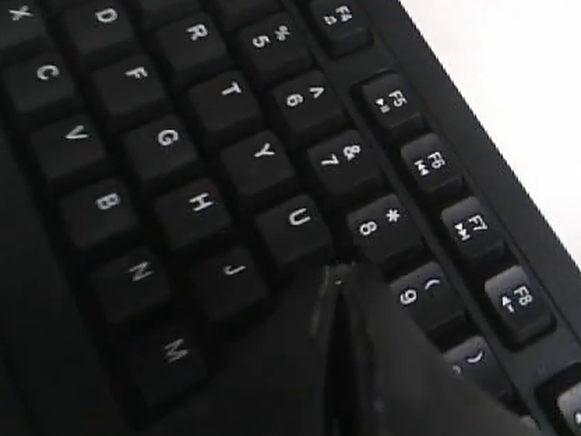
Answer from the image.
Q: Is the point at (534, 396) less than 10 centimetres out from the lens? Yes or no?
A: No
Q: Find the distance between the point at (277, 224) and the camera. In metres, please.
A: 0.161 metres
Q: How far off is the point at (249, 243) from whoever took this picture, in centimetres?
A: 16.2 centimetres
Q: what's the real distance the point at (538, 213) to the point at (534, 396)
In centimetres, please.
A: 4.3 centimetres
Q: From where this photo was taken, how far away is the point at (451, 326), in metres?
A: 0.156 metres
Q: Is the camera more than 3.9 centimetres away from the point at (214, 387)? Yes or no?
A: Yes
